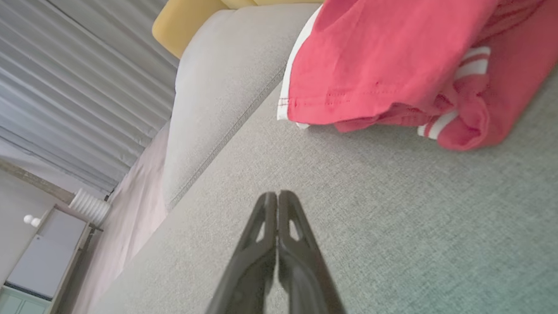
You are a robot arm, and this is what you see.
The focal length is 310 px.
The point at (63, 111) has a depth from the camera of 11.3 feet.
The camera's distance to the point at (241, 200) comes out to 0.9 feet.
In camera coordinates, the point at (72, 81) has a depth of 11.1 feet.
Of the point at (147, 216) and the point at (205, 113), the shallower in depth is the point at (205, 113).
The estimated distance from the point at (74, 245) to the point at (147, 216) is 3.7 feet.
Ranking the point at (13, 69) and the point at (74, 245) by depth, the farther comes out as the point at (13, 69).
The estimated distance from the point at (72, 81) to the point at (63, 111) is 1.2 feet.
